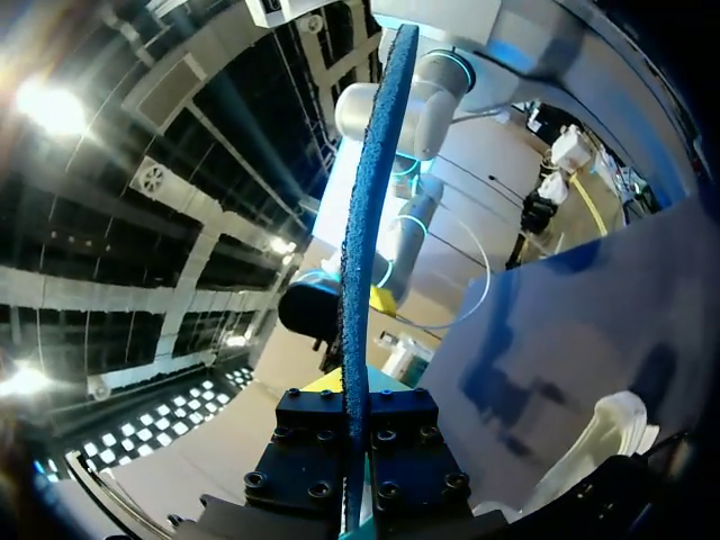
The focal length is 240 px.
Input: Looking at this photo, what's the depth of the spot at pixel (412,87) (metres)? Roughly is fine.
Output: 0.3
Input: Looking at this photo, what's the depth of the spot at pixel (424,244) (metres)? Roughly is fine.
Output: 2.1
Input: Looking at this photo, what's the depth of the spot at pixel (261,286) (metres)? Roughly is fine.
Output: 7.1
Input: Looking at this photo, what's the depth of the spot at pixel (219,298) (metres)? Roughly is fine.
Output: 5.6
